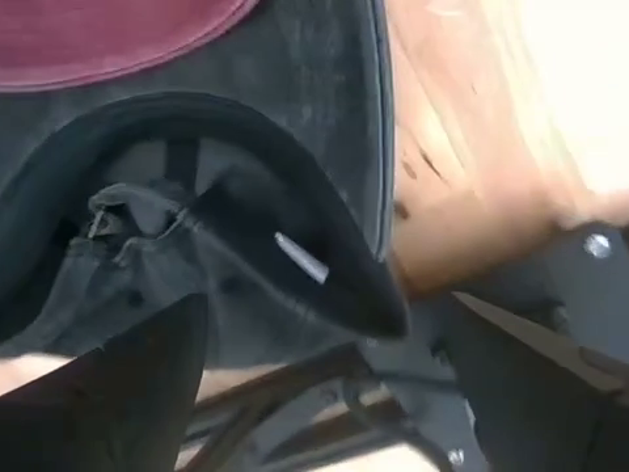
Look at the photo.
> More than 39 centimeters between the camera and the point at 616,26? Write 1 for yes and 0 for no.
0
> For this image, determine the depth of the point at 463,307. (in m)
Approximately 0.098 meters.
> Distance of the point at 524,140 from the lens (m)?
Roughly 0.188 meters.
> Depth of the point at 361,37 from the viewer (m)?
Approximately 0.161 meters.
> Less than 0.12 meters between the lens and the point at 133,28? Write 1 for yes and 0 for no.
0
